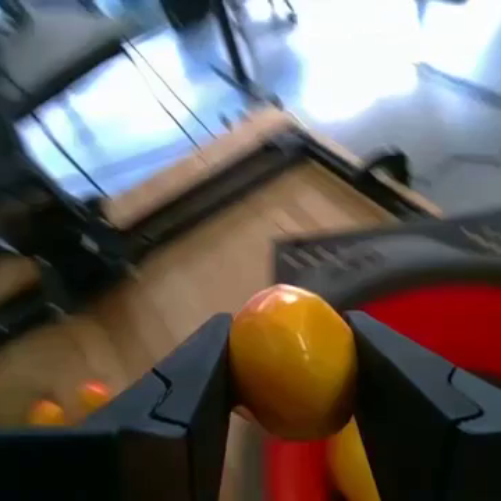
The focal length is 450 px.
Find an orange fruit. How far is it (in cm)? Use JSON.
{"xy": [292, 352], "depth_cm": 8.3}
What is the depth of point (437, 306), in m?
0.246
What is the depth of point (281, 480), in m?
0.205
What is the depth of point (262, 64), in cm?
275.6
